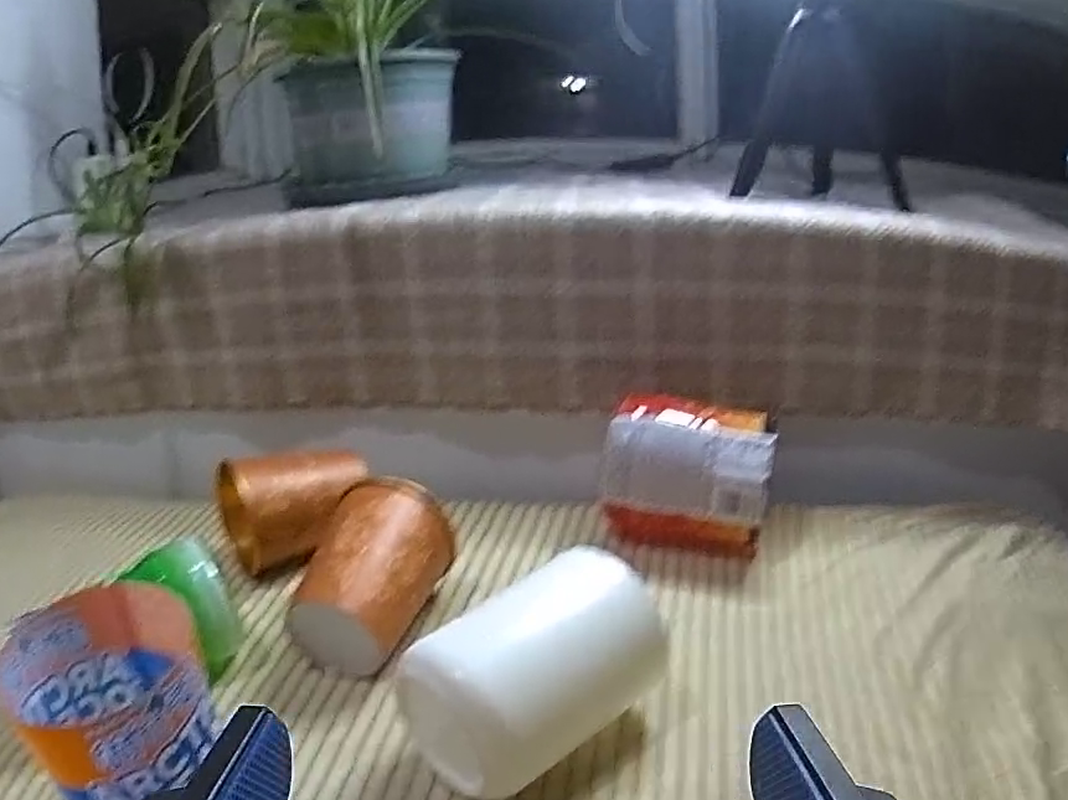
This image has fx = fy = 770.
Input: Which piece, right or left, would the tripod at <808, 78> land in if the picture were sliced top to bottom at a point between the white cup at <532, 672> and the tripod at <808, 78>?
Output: right
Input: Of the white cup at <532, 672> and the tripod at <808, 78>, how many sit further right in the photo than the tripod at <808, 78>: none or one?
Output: none
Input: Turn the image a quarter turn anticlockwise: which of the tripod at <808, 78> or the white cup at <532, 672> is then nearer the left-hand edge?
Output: the tripod
